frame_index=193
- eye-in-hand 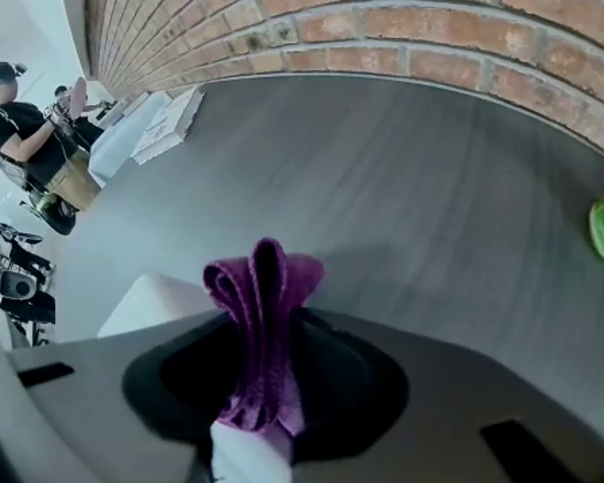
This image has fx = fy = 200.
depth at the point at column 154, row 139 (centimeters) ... 36.9
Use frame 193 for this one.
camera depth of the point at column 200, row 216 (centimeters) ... 25.7
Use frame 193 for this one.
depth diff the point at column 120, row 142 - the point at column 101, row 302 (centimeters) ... 47.2
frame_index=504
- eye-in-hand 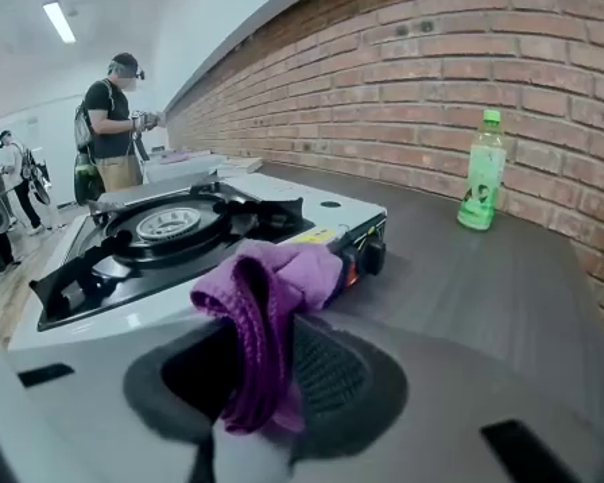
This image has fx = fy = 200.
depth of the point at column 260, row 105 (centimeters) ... 90.1
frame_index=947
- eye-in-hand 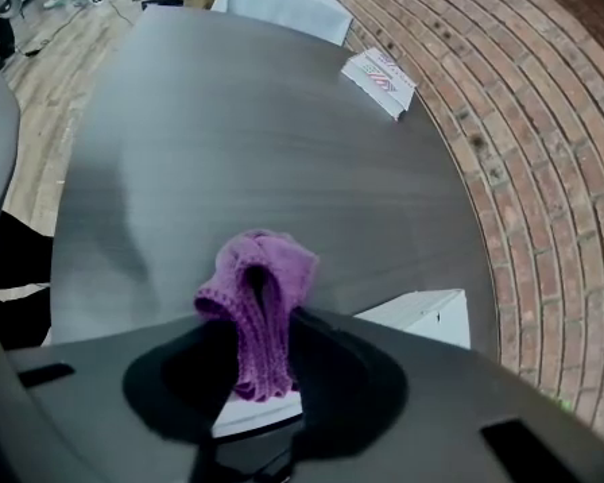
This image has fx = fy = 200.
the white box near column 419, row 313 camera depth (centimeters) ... 18.0
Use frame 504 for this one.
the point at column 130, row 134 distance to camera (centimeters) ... 99.7
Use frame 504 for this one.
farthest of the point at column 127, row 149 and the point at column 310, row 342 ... point at column 127, row 149
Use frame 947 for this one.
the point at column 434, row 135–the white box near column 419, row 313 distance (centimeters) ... 56.1
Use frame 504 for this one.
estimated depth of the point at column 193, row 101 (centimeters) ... 160.6
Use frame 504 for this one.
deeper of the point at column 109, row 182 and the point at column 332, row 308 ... point at column 109, row 182
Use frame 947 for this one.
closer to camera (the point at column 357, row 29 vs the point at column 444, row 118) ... point at column 444, row 118
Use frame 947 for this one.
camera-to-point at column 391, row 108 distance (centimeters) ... 39.4
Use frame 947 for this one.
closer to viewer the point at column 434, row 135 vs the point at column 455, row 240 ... point at column 455, row 240
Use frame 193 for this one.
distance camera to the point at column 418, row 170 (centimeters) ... 19.5
